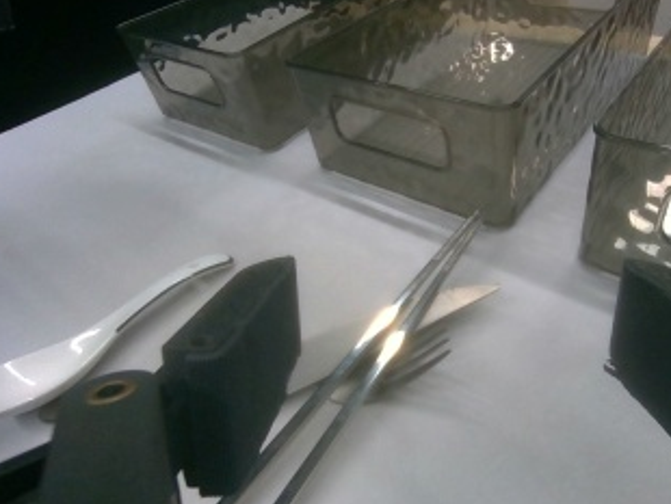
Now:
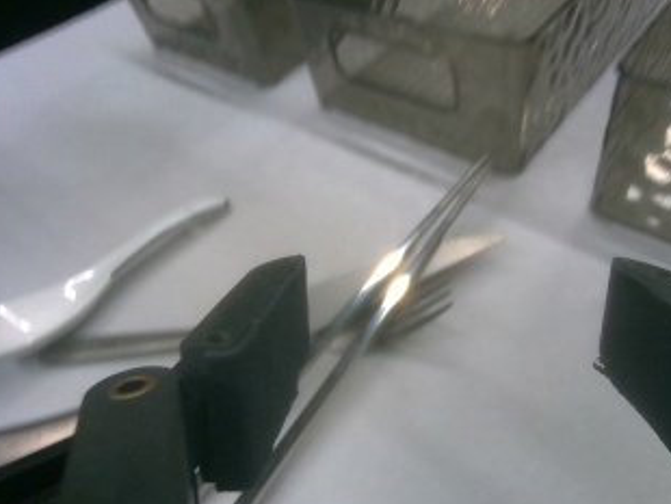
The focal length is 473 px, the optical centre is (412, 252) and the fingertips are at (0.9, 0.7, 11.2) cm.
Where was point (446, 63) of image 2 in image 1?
[439, 126]
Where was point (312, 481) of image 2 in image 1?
out of view
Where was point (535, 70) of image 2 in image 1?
[521, 131]
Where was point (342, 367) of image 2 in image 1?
[342, 417]
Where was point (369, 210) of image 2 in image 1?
[367, 264]
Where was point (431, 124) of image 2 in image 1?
[426, 182]
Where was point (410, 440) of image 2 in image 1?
[410, 489]
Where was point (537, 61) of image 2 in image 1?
[523, 123]
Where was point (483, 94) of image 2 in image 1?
[474, 153]
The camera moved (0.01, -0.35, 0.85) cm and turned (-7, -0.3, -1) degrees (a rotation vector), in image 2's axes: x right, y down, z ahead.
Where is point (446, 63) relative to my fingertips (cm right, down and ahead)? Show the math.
In image 1: (439, 126)
Lens distortion: small
Corrected for the turn = (439, 126) rotated by (7, 0.3, 1) degrees = (445, 62)
Parallax in x = 445 − 446 = -1 px, too small to triangulate
Depth by eye ≈ 22.1 cm
Right of the camera = (x − centre x) × depth ÷ focal length = (446 − 412) × 22.1 ÷ 473 = 1.6 cm
Down from the camera = (y − centre y) × depth ÷ focal length = (63 − 252) × 22.1 ÷ 473 = -8.8 cm
From the fingertips = (right, down, depth) − fingertips = (1.6, -8.8, 22.1) − (0.9, 0.7, 11.2) = (0.7, -9.5, 10.9) cm
Would the fingertips close on that exact spot? no
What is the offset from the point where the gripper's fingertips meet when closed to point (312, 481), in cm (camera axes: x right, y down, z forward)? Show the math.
In image 1: out of view, so can't triangulate
Depth by eye ≈ 16.9 cm
Right of the camera = (x − centre x) × depth ÷ focal length = (312 − 412) × 16.9 ÷ 473 = -3.6 cm
Down from the camera = (y − centre y) × depth ÷ focal length = (481 − 252) × 16.9 ÷ 473 = 8.2 cm
From the fingertips = (right, down, depth) − fingertips = (-3.6, 8.2, 16.9) − (0.9, 0.7, 11.2) = (-4.5, 7.5, 5.7) cm
Would the fingertips close on that exact spot? no
